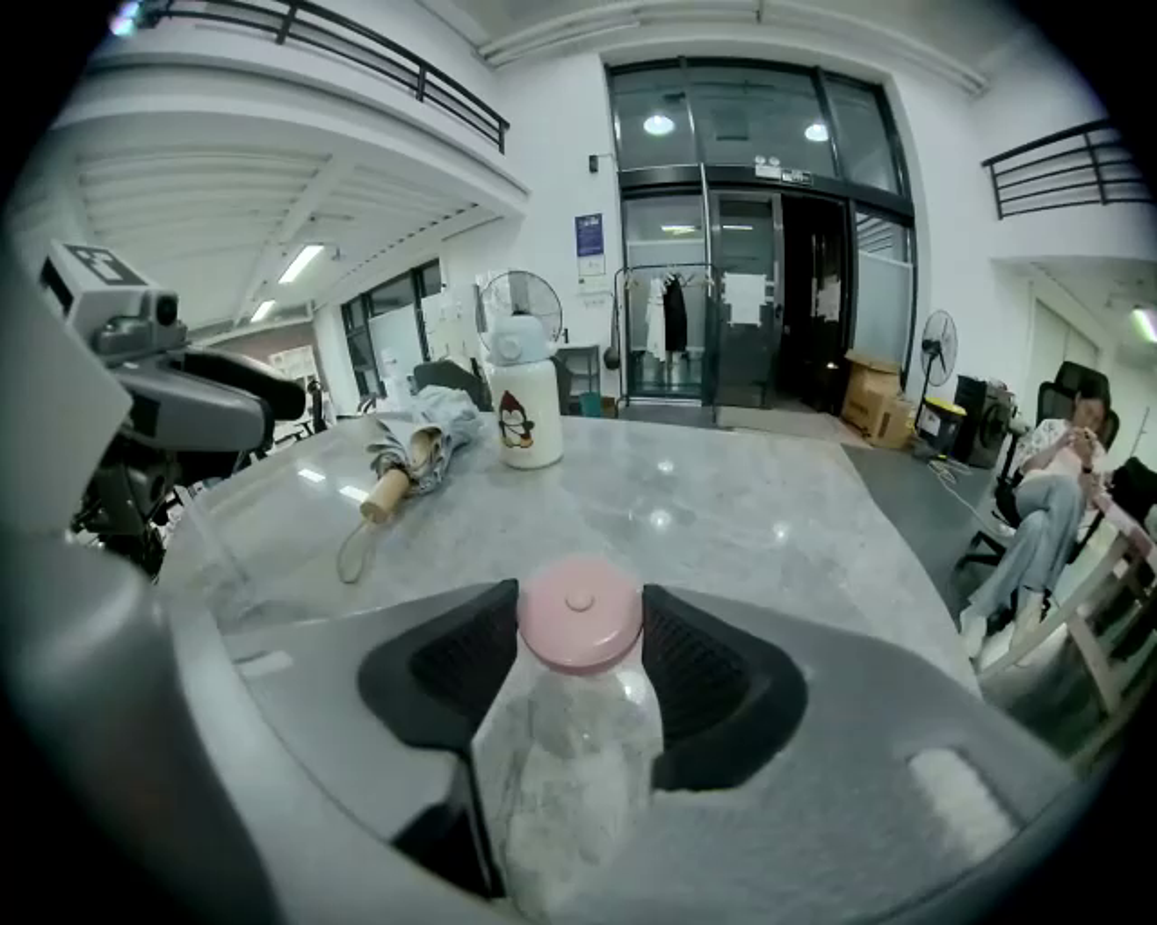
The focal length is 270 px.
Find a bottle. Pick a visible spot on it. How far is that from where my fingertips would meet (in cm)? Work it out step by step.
Where the fingertips would meet: at (562, 581), depth: about 10.7 cm
Bottle: at (525, 380), depth: about 29.8 cm
Ahead = object depth - fingertip depth = 29.8 - 10.7 = 19.1 cm
Right of the fingertips: about -5.4 cm
Down from the fingertips: about -13.5 cm
Total distance = sqrt(ahead^2 + right^2 + down^2) = sqrt(19.1^2 + (-5.4)^2 + (-13.5)^2) = 24.0 cm
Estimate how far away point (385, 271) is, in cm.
341.4
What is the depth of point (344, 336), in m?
4.379
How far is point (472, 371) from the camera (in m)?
1.605
